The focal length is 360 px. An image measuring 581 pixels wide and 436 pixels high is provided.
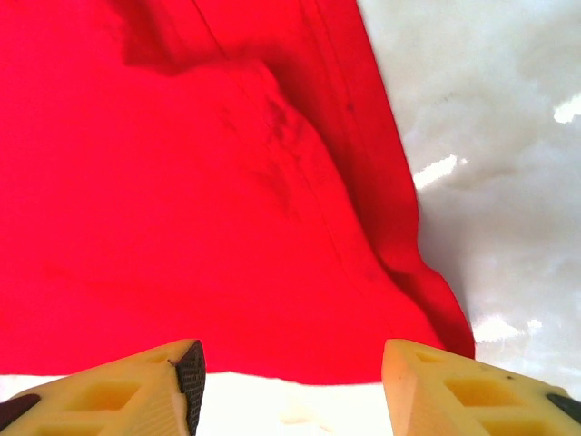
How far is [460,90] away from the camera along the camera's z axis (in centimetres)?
11.4

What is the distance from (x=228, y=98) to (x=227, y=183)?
3.7cm

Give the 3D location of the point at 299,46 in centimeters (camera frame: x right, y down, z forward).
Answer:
(0.3, -6.7, 13.6)

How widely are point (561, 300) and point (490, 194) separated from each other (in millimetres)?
39

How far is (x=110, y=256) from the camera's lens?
0.697 feet

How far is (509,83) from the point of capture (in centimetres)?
10.7

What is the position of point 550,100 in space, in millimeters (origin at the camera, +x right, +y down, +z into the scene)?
(76, -36, 104)

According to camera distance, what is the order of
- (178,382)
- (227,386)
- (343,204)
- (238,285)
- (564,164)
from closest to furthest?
(178,382) < (564,164) < (343,204) < (238,285) < (227,386)

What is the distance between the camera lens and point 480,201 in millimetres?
117

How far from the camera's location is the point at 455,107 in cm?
11.6

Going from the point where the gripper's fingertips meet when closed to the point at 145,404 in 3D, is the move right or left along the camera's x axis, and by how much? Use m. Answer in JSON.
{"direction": "left", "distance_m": 0.026}

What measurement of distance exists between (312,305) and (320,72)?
9.3 centimetres

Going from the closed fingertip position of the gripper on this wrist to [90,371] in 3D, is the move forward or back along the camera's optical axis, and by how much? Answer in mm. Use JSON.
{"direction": "back", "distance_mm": 21}

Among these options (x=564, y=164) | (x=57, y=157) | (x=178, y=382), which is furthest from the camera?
(x=57, y=157)

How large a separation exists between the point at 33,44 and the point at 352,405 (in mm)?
264

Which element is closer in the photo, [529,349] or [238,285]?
[529,349]

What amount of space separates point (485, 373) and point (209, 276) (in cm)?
13.5

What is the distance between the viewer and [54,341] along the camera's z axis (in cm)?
26.2

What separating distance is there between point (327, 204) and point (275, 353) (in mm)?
75

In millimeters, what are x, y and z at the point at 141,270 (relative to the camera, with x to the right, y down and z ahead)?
(-85, 28, 203)

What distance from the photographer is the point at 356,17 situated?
0.407 ft

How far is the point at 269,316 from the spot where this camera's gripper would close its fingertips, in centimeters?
7.0

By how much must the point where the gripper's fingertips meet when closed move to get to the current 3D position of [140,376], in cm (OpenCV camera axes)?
(-3.1, -0.4, -2.2)

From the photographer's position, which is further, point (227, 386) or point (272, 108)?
point (227, 386)

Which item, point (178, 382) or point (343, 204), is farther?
point (343, 204)

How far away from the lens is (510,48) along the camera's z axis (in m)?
0.11

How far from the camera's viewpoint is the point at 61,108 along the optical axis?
0.693 feet
